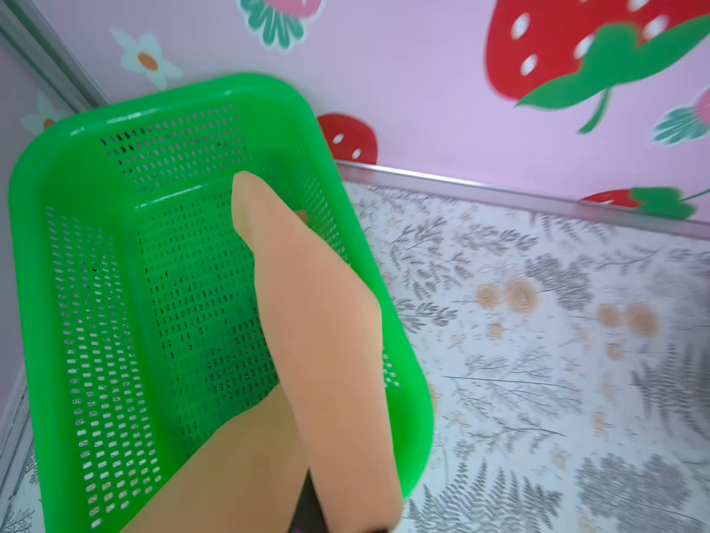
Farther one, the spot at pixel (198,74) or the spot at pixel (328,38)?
The spot at pixel (198,74).
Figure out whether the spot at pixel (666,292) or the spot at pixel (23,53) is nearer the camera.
The spot at pixel (23,53).
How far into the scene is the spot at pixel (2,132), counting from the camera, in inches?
11.1 inches.
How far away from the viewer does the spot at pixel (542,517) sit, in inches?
11.6 inches.
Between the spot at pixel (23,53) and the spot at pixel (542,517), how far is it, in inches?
26.0 inches.
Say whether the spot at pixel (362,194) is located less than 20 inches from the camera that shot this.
Yep.
